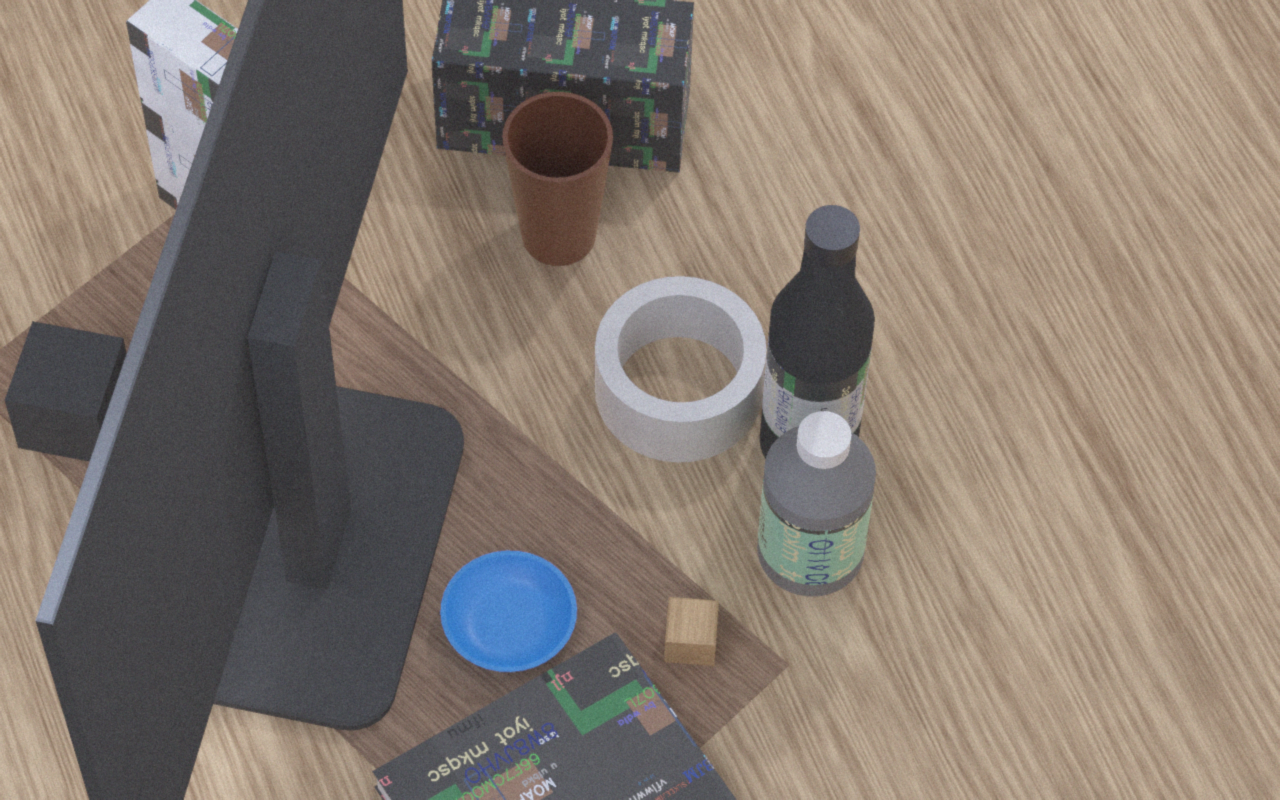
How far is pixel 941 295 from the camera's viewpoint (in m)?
2.121

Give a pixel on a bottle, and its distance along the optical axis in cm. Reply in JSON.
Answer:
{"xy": [815, 506], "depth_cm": 192.7}

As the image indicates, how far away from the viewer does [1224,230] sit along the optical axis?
2149 mm

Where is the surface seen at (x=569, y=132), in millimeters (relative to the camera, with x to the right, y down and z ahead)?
(-43, -164, 2090)

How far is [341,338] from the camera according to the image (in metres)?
2.097

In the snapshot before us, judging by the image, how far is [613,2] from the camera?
2.117m

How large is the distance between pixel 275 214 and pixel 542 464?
328 mm

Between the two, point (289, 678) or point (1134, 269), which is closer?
point (289, 678)

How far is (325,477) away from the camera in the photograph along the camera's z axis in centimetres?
192.2

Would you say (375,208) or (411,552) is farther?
(375,208)

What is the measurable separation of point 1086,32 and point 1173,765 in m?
0.526

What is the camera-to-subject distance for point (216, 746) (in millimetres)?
1955

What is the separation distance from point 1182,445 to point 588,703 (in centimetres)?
40.6

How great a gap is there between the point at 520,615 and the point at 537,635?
0.054ft

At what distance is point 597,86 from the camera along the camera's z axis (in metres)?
2.095

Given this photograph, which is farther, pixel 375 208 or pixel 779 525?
pixel 375 208

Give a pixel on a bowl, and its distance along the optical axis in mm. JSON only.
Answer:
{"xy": [508, 611], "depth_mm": 1997}

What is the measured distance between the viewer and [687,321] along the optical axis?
6.844 feet

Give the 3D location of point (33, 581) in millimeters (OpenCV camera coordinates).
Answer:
(-358, 107, 2008)
